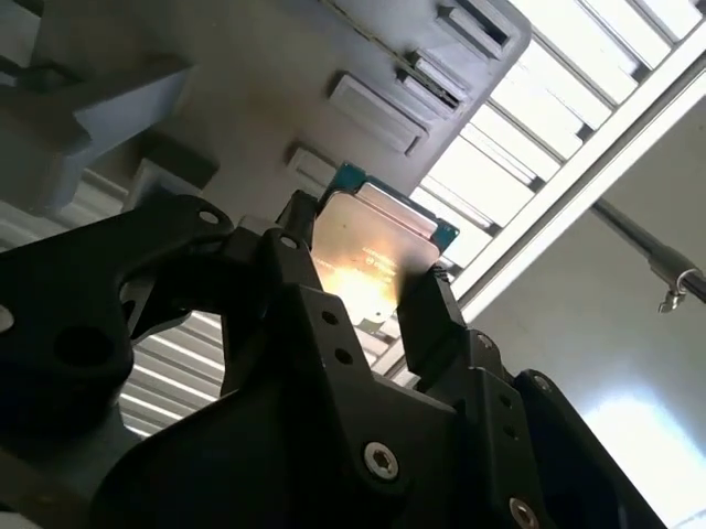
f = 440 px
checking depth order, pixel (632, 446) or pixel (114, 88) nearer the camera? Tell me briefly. It's pixel (114, 88).
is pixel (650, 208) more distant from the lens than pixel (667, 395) No.
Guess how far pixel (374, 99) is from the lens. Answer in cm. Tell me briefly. It's about 23.7 cm away.
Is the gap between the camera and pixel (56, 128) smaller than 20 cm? Yes.
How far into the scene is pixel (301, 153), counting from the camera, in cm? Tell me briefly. The camera is 25.1 cm from pixel (301, 153).
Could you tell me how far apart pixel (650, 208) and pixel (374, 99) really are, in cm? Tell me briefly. Around 126.6 cm.
